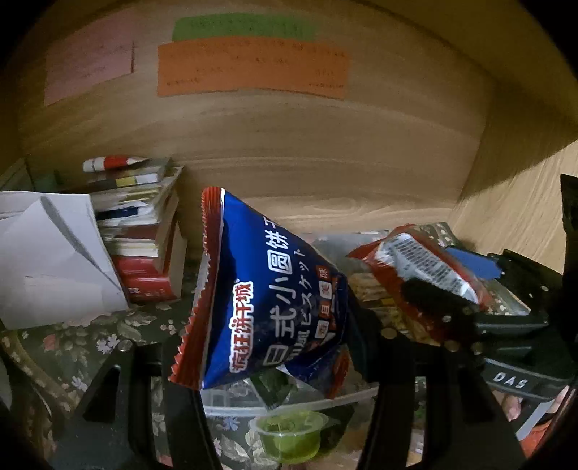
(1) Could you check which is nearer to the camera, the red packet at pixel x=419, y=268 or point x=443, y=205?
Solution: red packet at pixel x=419, y=268
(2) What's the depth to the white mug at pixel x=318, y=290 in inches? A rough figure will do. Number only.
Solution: Not visible.
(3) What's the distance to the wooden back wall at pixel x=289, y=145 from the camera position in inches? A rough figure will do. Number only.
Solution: 10
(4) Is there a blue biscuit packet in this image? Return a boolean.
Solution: True
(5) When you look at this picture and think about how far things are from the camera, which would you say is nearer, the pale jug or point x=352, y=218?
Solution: Can't see any pale jug.
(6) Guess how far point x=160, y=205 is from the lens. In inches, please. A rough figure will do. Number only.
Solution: 6
